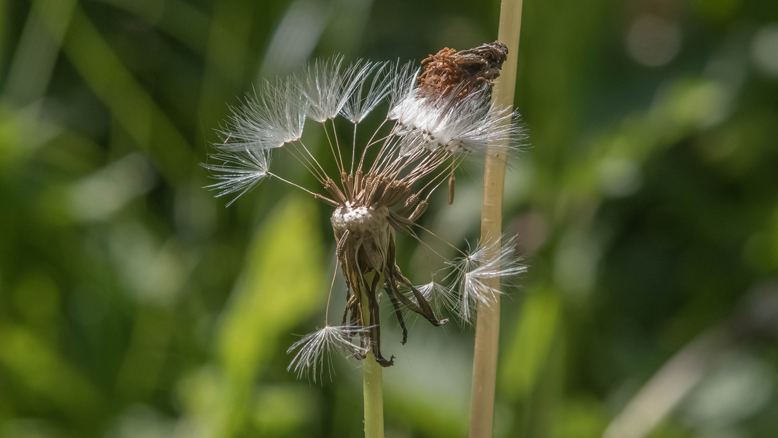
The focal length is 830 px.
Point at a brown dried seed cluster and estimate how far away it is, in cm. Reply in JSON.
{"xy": [461, 69], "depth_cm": 8.5}
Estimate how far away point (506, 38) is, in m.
0.082
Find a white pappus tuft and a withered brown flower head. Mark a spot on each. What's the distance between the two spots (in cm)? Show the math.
White pappus tuft: pixel (455, 122), depth ≈ 8.6 cm
Withered brown flower head: pixel (376, 174), depth ≈ 8.3 cm
Offset across the image ≈ 1.0 cm
Depth offset = 8.6 − 8.3 = 0.3 cm
Distance = √(offset across the image² + depth offset²) = √(1.0² + 0.3²) = 1.0 cm
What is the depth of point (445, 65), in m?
0.086
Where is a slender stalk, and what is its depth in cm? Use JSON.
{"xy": [371, 385], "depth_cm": 7.8}
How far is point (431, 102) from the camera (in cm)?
8.9
